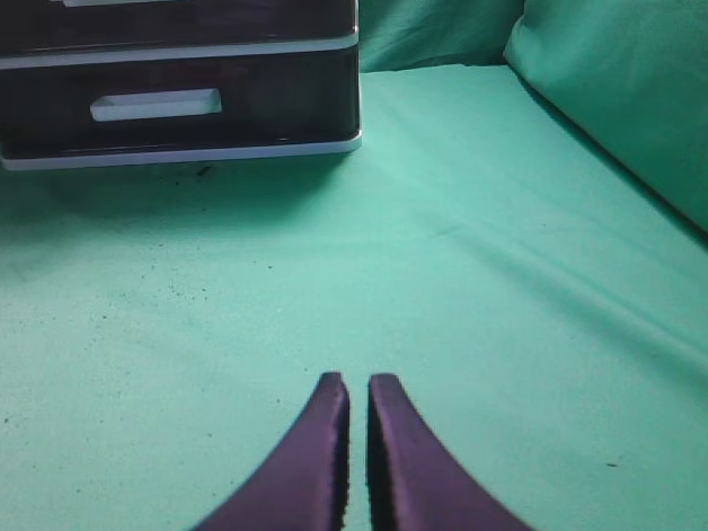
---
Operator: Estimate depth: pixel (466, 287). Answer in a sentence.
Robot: I'd say 35 centimeters.
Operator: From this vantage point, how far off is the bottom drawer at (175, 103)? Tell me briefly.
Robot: Depth: 45 centimeters.
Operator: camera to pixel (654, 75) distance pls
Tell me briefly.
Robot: About 42 centimeters from the camera.
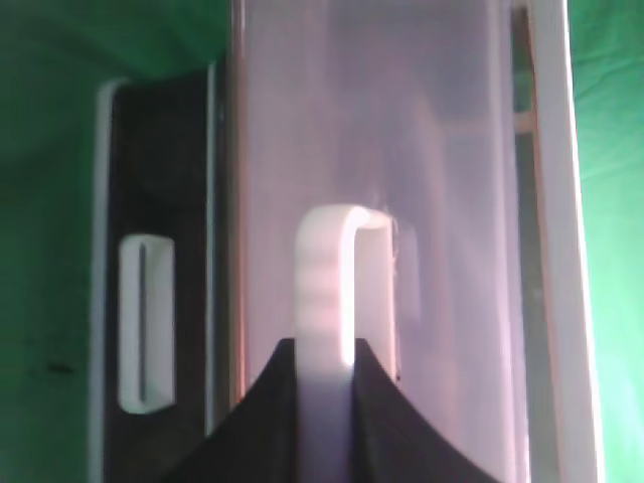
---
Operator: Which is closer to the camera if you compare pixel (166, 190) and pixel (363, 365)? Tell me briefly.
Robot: Closer: pixel (363, 365)
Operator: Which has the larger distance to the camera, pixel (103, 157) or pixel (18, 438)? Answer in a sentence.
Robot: It would be pixel (103, 157).
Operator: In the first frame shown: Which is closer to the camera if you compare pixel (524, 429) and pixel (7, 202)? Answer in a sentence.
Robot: That's pixel (524, 429).
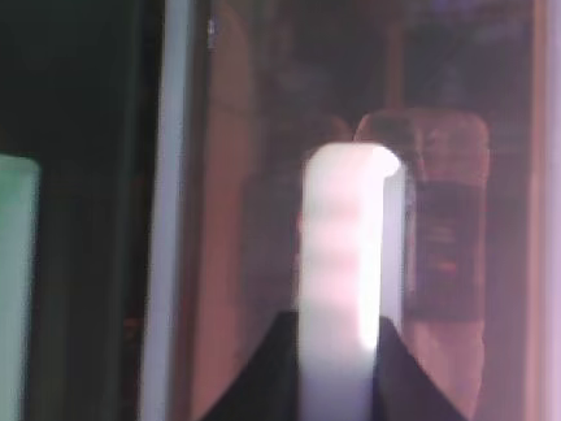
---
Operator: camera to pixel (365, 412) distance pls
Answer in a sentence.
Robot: The camera is 9 centimeters from pixel (365, 412).
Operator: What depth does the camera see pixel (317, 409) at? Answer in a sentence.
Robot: I'd say 10 centimeters.
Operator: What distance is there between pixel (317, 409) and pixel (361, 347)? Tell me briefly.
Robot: About 1 centimeter.
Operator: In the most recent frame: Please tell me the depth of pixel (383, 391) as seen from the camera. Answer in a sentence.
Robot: It's roughly 9 centimeters from the lens.
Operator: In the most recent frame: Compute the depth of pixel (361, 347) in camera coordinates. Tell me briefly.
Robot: 10 centimeters from the camera.
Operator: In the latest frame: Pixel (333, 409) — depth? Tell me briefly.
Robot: Around 10 centimeters.
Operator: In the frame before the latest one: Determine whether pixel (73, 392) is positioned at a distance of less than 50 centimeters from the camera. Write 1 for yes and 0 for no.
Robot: 1
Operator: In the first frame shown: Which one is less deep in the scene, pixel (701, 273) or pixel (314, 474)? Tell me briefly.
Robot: Should be pixel (314, 474).
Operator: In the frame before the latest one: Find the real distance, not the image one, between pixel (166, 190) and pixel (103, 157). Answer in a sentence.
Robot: My estimate is 6 centimeters.
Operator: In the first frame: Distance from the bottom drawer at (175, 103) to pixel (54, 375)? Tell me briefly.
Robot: roughly 23 centimeters
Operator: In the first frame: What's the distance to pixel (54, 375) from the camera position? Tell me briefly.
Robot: Roughly 32 centimeters.
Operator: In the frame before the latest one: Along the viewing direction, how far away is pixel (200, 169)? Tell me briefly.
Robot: Maybe 33 centimeters.
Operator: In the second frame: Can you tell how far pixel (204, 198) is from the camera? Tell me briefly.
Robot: Roughly 33 centimeters.
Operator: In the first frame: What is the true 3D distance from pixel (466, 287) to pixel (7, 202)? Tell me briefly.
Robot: approx 39 centimeters
